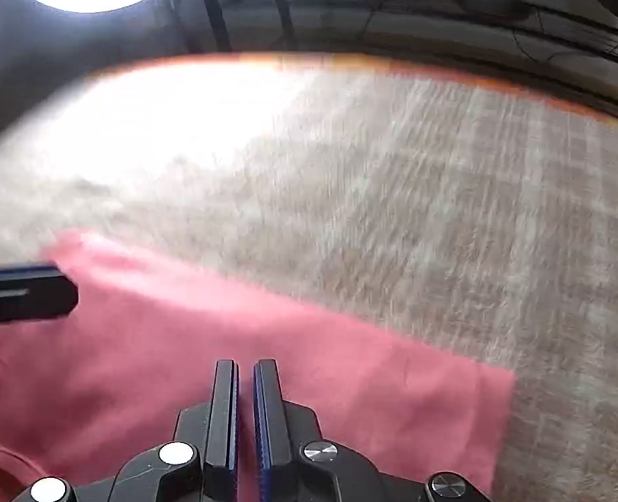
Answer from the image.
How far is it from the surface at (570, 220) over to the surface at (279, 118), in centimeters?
about 23.5cm
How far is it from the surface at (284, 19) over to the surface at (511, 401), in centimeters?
about 117.9cm
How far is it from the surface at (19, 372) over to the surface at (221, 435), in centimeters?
about 14.8cm
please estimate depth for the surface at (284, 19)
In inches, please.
about 41.8in
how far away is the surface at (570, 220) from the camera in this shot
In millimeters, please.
about 223mm
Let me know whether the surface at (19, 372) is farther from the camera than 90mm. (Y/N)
Y
